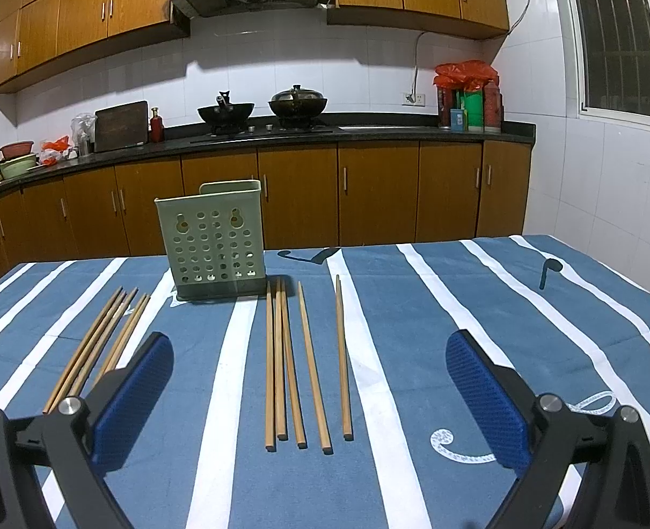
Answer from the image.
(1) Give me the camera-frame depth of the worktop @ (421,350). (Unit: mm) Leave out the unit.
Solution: 332
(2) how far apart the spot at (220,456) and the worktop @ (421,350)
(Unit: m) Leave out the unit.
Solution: 0.223
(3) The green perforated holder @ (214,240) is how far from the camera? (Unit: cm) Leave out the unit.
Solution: 40.0
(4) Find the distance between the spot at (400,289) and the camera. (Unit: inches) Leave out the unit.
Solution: 17.9
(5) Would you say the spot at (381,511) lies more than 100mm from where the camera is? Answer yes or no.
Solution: Yes.
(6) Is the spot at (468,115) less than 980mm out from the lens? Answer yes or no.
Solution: No.
